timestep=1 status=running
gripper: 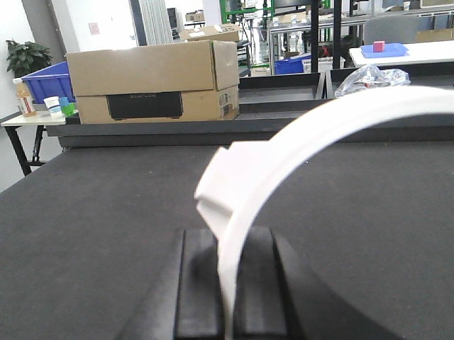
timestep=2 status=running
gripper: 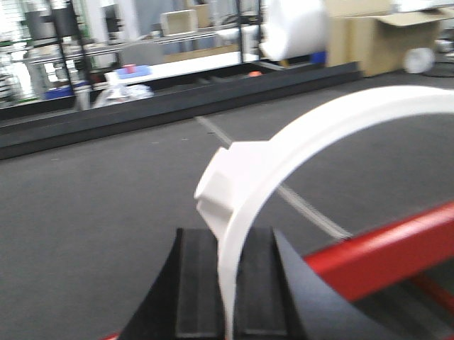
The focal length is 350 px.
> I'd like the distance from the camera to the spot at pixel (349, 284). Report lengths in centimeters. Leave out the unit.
57.1
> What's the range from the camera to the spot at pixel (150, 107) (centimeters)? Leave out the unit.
126.1
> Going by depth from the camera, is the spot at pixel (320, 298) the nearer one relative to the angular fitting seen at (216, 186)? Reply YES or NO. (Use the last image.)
YES
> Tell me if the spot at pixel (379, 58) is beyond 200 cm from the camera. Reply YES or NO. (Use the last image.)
NO
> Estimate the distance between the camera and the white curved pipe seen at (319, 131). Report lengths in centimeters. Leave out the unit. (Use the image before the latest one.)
9.1
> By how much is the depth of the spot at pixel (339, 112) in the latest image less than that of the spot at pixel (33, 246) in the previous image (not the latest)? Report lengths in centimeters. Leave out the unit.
56.9
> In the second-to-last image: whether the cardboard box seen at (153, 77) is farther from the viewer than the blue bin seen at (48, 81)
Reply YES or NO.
NO
